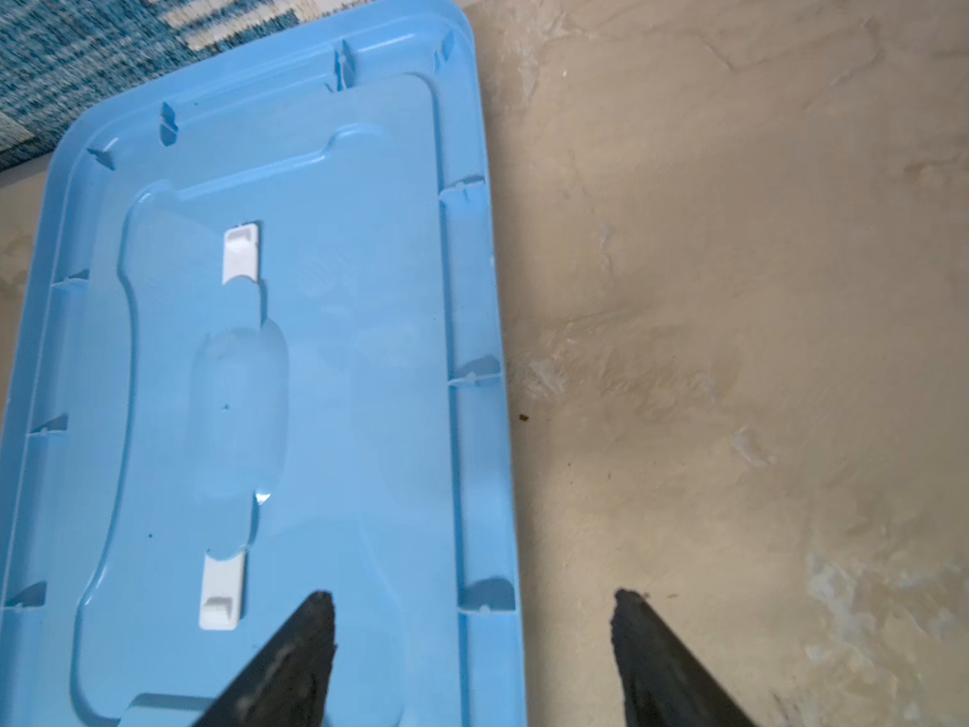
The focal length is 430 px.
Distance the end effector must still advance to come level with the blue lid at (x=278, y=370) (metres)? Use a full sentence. The approach depth from the fingertips to the blue lid at (x=278, y=370) is about 0.108 metres.
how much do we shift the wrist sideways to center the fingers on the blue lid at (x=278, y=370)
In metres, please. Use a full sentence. With respect to the gripper tips, the lateral displacement of the blue lid at (x=278, y=370) is 0.083 metres to the left.
